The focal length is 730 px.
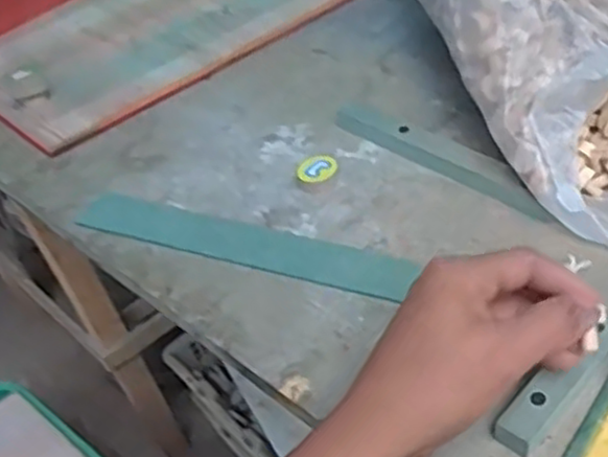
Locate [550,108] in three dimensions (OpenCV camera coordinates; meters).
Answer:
(0.160, -0.079, 0.462)

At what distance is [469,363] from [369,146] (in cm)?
28.2

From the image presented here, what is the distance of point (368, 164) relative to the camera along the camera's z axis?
21.55 inches

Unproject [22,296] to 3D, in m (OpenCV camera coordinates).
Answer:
(-0.564, 0.142, 1.578)

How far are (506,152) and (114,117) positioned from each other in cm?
33.5

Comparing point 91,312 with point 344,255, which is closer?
point 344,255

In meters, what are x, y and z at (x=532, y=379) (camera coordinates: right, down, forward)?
(0.120, 0.079, 0.367)

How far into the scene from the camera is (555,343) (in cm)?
31.5

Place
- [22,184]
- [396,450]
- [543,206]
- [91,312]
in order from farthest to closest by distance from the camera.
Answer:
[91,312] → [22,184] → [543,206] → [396,450]

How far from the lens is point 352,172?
0.540 m

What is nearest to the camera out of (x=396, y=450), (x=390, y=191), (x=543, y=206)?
(x=396, y=450)

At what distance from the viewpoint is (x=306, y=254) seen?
48.9 cm

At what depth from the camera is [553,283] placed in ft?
1.100

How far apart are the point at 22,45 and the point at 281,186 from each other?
340 mm

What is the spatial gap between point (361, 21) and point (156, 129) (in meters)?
0.229

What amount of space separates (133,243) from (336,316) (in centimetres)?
15.9

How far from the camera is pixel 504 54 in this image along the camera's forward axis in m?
0.471

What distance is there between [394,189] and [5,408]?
28.81 inches

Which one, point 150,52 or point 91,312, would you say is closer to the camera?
point 150,52

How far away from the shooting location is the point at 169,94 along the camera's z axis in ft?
2.143

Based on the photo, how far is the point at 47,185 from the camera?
590mm

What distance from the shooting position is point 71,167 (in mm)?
603

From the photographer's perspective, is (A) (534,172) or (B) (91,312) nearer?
(A) (534,172)
